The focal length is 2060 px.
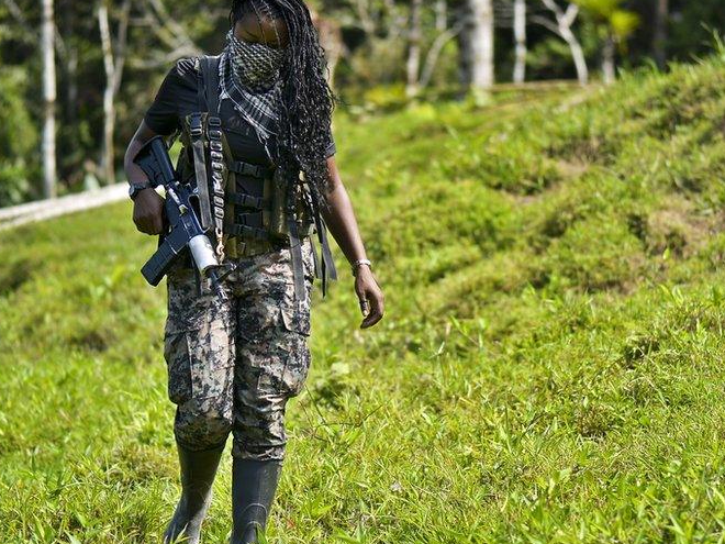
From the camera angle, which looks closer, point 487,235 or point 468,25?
point 487,235

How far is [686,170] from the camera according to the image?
537 inches

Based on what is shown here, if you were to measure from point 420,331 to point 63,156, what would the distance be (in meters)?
41.8

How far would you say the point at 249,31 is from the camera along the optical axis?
7844mm

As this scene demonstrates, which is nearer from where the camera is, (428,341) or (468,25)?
(428,341)

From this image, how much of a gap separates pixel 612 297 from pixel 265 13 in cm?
428

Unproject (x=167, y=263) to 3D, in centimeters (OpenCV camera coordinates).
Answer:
(-72, -3, 757)

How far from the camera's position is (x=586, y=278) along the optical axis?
1225 centimetres

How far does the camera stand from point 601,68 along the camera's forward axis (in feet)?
183

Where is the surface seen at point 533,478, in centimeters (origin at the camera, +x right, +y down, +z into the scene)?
(66, 80, 796)

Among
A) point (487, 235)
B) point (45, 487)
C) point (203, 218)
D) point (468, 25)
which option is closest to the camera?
point (203, 218)

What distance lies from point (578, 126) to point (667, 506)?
32.7 feet

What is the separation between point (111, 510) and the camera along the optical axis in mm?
8837

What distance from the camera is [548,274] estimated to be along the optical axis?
12647mm

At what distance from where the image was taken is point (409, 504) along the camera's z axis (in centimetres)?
808

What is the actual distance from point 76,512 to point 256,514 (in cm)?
127

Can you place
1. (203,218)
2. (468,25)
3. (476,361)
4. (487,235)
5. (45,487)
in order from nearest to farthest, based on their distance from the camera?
1. (203,218)
2. (45,487)
3. (476,361)
4. (487,235)
5. (468,25)

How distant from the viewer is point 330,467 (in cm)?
904

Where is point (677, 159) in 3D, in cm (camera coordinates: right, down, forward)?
(214, -76, 1397)

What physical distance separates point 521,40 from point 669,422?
1607 inches

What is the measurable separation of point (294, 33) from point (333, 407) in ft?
11.2

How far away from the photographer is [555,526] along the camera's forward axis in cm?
680

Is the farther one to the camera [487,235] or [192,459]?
[487,235]
